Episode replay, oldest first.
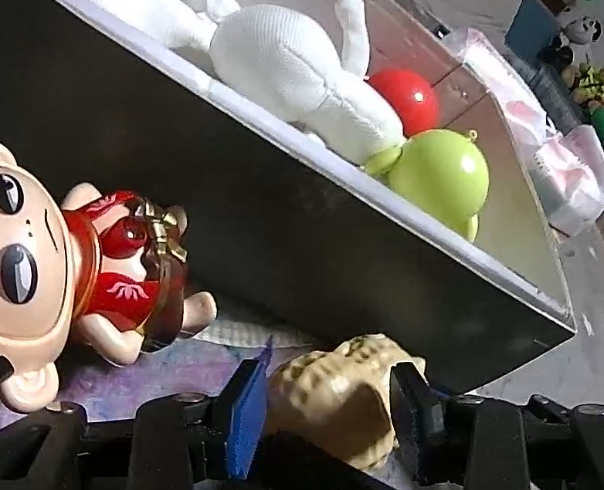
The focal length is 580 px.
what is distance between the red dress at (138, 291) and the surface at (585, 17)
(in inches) 105 inches
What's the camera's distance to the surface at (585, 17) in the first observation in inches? 87 inches
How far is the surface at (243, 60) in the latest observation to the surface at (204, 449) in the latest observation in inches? 7 inches
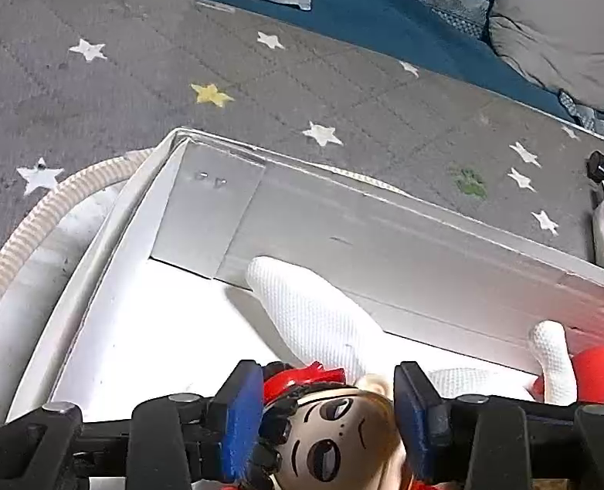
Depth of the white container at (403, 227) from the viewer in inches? 8 inches
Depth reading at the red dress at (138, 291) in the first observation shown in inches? 5 inches
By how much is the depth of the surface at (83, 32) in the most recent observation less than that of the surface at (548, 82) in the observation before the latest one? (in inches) 73 inches
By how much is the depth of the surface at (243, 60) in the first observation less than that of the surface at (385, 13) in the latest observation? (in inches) 47 inches
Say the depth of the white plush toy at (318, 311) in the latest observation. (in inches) 8 inches
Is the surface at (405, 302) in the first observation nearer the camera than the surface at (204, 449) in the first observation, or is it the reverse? The surface at (204, 449) in the first observation
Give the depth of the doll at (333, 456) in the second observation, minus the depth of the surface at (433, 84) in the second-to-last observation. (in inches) -8 inches
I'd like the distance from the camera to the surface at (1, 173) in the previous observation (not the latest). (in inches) 4 inches
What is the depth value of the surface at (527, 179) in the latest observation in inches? 16 inches
